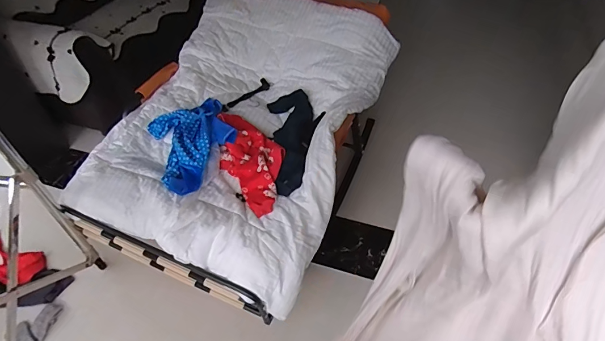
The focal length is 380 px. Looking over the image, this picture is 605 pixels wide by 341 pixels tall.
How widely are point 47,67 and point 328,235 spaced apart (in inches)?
63.09

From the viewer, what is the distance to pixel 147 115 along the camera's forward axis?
160.1 centimetres

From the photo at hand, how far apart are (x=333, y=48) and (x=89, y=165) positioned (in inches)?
42.68

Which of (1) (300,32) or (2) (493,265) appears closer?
(2) (493,265)

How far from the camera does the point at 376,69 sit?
1615 millimetres

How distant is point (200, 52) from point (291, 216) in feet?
3.298

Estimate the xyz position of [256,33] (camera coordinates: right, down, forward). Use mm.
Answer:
(-217, -643, 1788)

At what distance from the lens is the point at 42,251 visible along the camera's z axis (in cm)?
161.3

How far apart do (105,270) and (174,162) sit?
581 mm

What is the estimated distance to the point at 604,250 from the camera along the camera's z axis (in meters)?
0.424

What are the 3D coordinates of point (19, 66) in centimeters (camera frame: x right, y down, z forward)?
(-132.1, -48.4, 177.9)

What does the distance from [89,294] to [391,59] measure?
1.594m

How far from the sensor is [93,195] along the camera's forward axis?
1.345 metres

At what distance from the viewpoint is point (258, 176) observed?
1.354 metres

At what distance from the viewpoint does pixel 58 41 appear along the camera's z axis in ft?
6.165

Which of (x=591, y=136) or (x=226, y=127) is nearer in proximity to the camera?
(x=591, y=136)

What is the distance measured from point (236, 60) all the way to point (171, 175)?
27.30 inches

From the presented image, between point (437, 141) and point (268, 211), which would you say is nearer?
point (437, 141)

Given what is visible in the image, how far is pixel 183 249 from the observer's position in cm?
120.7

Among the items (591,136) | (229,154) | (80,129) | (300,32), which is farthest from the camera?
(80,129)

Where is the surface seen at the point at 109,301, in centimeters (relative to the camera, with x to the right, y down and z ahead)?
(-78.1, 52.9, 154.1)

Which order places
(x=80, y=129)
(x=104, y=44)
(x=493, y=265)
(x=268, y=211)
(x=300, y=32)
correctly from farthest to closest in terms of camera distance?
(x=80, y=129), (x=104, y=44), (x=300, y=32), (x=268, y=211), (x=493, y=265)

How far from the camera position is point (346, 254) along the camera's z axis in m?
1.592
